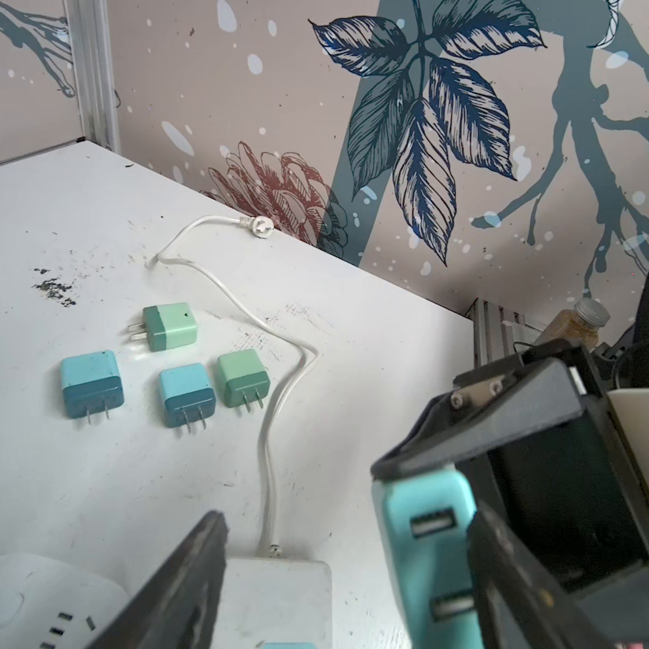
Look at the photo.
Q1. What's the camera's distance to the teal plug at 166,328 in cm? Tell me briefly.
A1. It's roughly 36.7 centimeters from the lens.

Q2. The teal plug at 166,328 left of the gripper? Reply YES or NO.
A2. YES

